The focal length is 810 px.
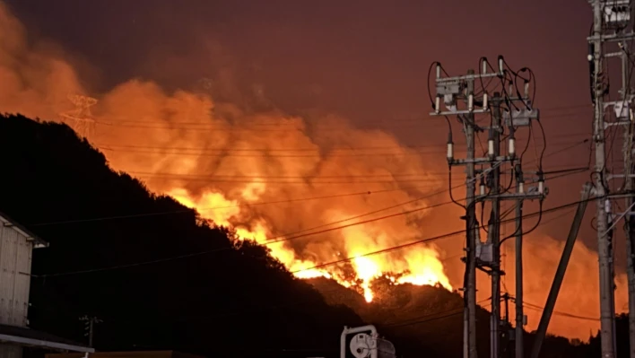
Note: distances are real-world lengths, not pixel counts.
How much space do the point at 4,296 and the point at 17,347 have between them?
1.73 m

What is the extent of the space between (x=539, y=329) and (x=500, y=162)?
5917 millimetres

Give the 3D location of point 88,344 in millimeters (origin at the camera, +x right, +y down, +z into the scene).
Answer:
(-14310, 10305, 50812)

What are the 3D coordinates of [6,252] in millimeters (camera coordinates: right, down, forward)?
(-9602, 2272, 25141)

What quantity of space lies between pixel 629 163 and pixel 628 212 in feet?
7.10

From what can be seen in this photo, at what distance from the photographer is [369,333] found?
46.1 ft

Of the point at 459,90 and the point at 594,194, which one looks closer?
the point at 594,194

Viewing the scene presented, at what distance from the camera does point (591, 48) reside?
24062 millimetres

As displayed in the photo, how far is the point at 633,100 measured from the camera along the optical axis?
2505cm

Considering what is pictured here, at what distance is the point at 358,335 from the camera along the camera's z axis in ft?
44.2

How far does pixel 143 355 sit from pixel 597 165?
43.7 ft

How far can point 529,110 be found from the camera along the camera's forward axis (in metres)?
28.8

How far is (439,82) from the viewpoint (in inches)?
1103

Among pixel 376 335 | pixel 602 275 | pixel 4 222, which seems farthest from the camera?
pixel 4 222

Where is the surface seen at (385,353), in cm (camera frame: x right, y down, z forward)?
(115, 298, 1384)

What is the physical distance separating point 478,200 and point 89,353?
1333cm

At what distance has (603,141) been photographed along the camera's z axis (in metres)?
22.6

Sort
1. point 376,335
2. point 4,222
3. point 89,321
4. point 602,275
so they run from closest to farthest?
1. point 376,335
2. point 602,275
3. point 4,222
4. point 89,321

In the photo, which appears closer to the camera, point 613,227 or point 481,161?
point 613,227

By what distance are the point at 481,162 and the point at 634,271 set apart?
19.7 feet

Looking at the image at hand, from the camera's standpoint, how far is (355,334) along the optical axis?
1404 centimetres

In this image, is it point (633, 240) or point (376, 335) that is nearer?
point (376, 335)

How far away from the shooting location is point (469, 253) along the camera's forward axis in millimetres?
26312
